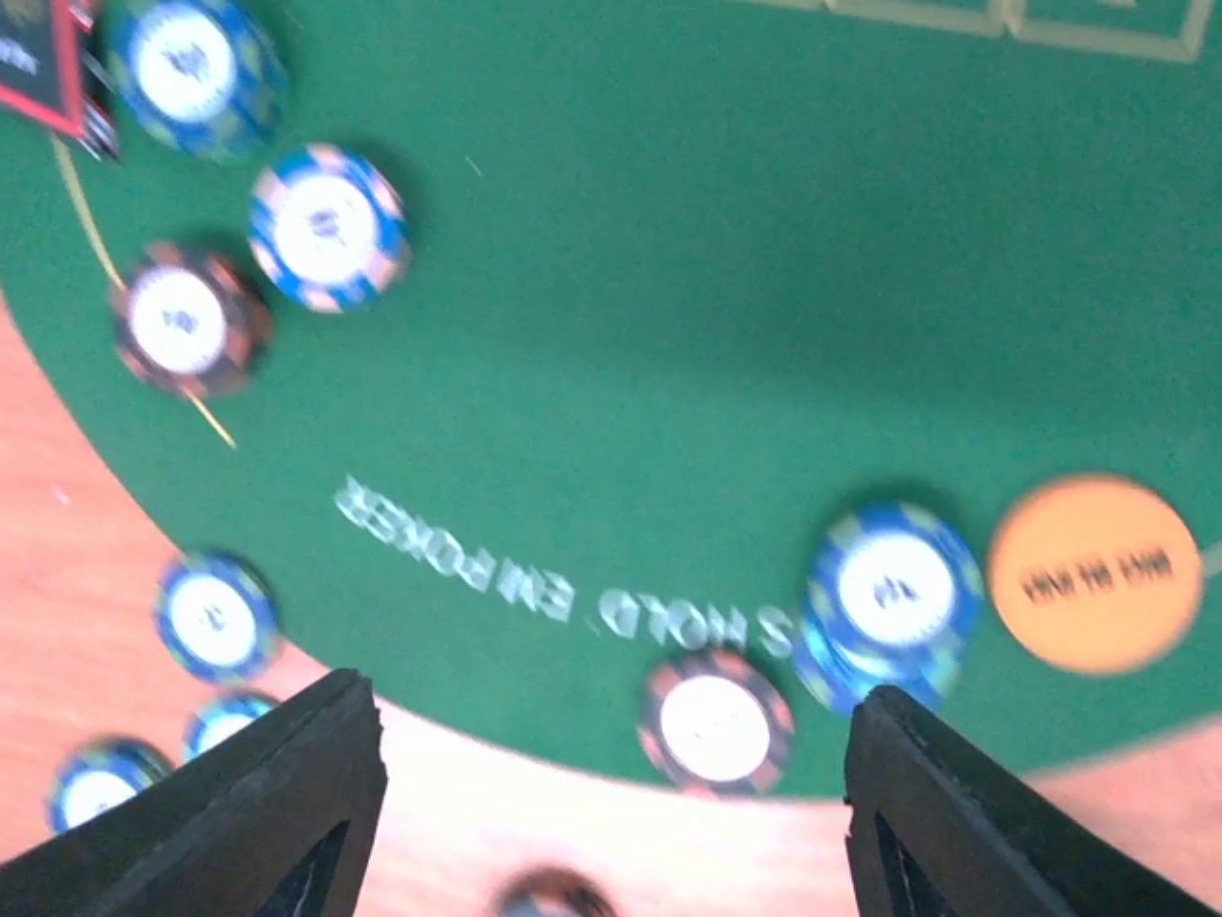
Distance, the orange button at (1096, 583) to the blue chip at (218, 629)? Best guess: 24.2 cm.
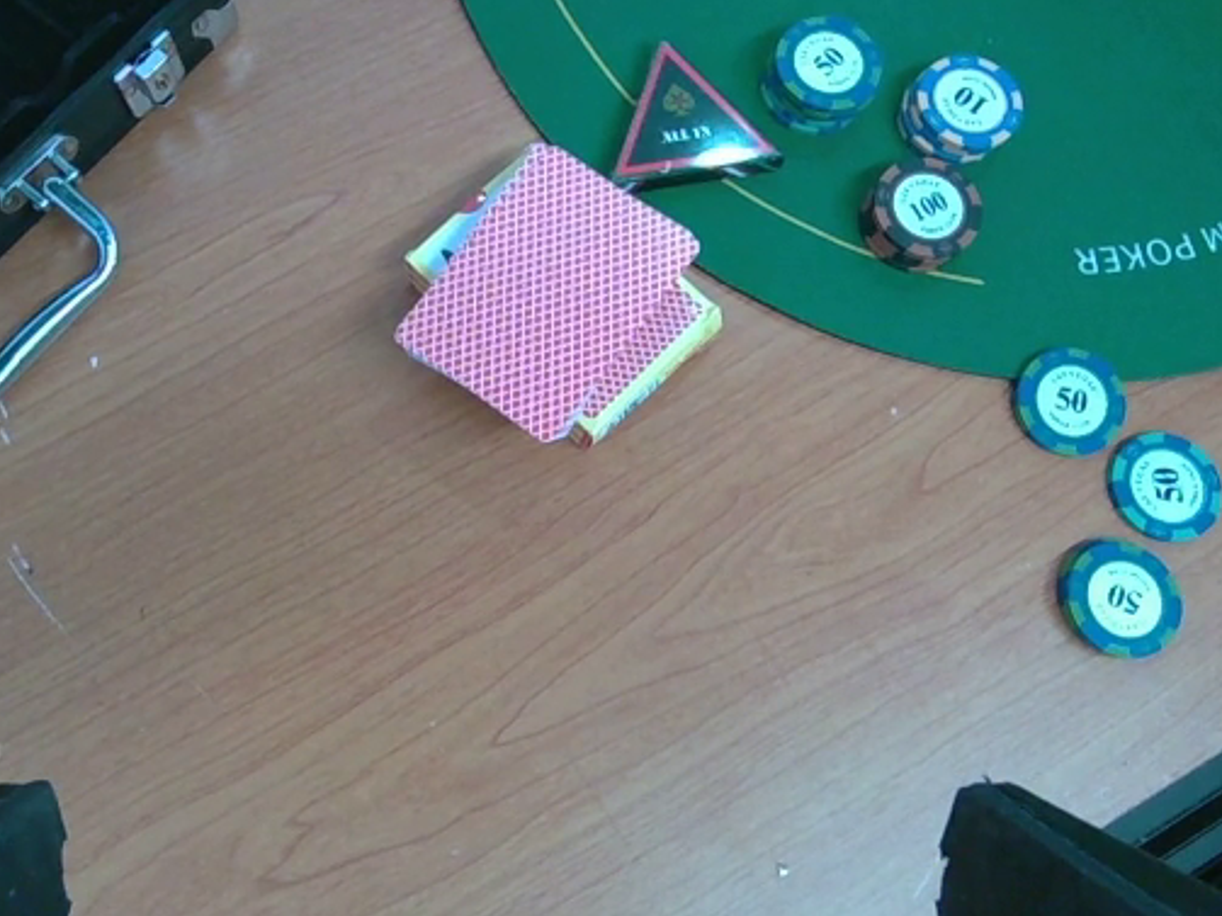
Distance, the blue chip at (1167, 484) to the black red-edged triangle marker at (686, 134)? Best guess: 21.4 cm.
